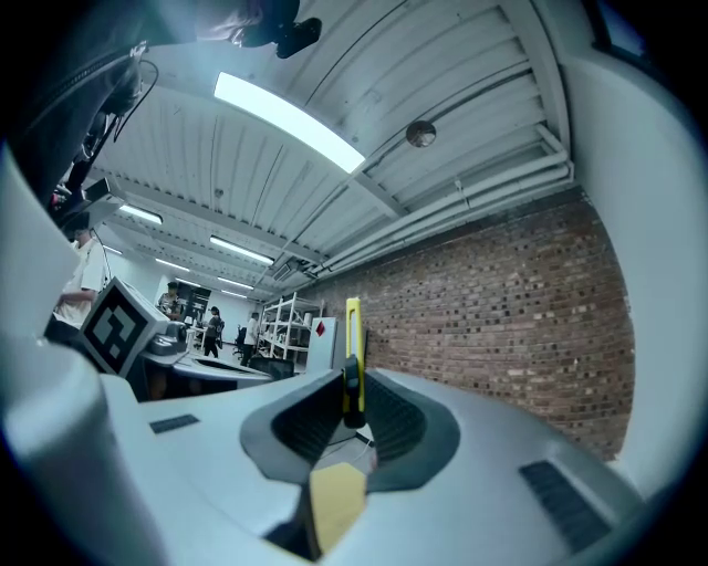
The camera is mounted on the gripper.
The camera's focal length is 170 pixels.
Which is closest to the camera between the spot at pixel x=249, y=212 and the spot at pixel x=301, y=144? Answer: the spot at pixel x=301, y=144
